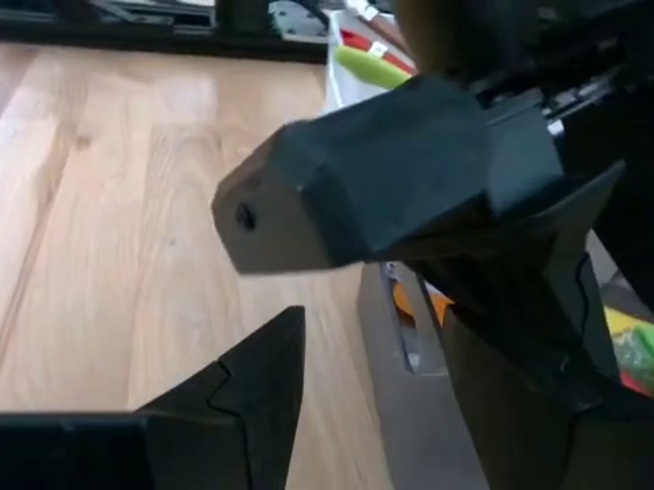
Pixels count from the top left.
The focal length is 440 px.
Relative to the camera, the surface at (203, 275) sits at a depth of 0.19 m.
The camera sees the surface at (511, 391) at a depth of 0.07 m.
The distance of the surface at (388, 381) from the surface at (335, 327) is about 0.04 m.
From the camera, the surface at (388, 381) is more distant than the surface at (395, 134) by 0.10 m.
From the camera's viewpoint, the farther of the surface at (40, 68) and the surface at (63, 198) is the surface at (40, 68).
